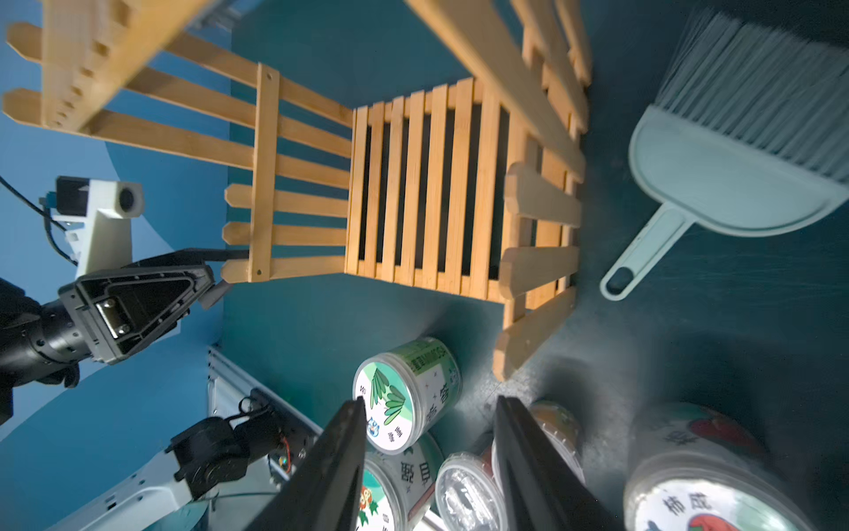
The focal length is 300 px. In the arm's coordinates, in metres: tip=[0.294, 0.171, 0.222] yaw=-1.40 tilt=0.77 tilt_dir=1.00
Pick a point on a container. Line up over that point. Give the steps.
Container: at (408, 384)
Where the gripper would land: (566, 313)
Gap right in the image ≈ -0.118 m
Gap up in the image ≈ -0.060 m
Image right, in the arm's axes = (cos(yaw), sin(yaw)) = (cos(-1.40), sin(-1.40)) = (0.170, -0.985)
Image up, in the arm's axes = (-sin(yaw), cos(yaw)) = (0.985, 0.170)
Move = gap right × image right + gap up × image up = -0.118 × (0.170, -0.985) + (-0.060) × (0.985, 0.170) = (-0.079, 0.106) m
New position = tip + move = (0.294, 0.171) + (-0.079, 0.106) = (0.215, 0.277) m
Distance to move = √((-0.079)² + 0.106²) = 0.132 m
Already lined up (within 0.02 m)? 0.132 ≥ 0.02, so no
